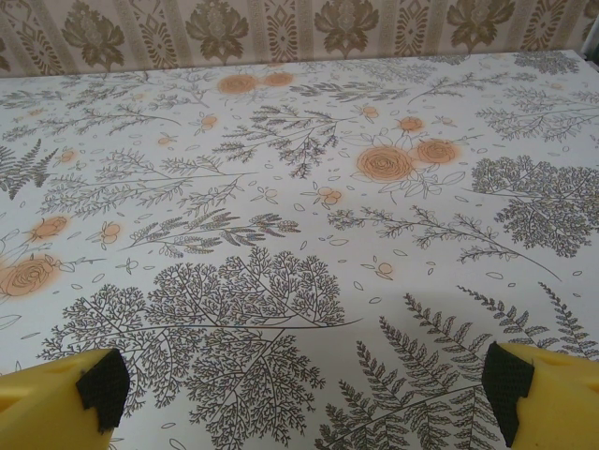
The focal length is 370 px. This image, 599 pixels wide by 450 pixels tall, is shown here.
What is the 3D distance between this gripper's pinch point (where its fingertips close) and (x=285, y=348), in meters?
0.089

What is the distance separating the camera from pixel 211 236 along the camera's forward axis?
0.230 metres

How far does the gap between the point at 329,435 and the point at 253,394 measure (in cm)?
3.8

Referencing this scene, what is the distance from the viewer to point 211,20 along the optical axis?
393 millimetres

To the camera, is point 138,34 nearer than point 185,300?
No

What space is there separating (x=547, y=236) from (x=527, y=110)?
142 mm

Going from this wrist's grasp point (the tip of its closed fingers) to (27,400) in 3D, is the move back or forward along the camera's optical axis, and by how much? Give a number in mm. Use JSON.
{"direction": "back", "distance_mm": 28}

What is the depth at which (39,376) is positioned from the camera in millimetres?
74

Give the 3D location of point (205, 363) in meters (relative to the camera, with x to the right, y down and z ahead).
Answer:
(-0.047, 0.067, 0.176)

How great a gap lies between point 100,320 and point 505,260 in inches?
8.89

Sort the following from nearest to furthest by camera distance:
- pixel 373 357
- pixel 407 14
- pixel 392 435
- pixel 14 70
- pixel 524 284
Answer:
pixel 392 435 < pixel 373 357 < pixel 524 284 < pixel 407 14 < pixel 14 70

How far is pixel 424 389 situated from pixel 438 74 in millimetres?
299

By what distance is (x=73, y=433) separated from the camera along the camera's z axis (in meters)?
0.073

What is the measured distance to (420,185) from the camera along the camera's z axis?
250 millimetres

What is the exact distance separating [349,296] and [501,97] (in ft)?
0.803

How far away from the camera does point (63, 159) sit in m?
0.293

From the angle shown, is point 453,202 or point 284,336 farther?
point 453,202

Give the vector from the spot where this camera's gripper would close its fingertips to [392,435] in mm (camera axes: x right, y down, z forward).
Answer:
(36, 52, 58)

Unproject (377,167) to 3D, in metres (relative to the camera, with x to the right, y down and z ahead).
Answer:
(0.055, -0.041, 0.265)

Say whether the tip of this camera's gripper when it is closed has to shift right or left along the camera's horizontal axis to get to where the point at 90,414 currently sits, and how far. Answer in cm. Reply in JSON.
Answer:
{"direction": "left", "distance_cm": 4.7}

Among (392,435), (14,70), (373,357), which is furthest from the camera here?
(14,70)

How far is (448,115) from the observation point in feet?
0.997

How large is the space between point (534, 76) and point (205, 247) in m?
0.338

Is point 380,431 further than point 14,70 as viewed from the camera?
No

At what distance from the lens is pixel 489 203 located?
235 millimetres

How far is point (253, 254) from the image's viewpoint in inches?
8.59

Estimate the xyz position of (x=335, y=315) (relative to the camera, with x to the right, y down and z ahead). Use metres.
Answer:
(0.017, 0.047, 0.189)
